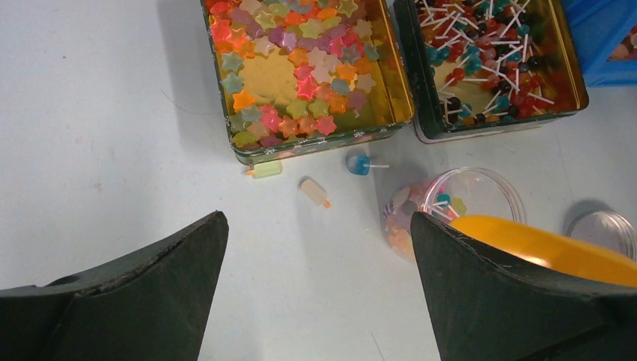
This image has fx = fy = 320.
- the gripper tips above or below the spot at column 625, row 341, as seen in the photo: above
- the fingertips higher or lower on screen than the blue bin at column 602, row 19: lower
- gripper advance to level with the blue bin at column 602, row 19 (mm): 239
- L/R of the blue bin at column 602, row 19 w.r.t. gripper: right
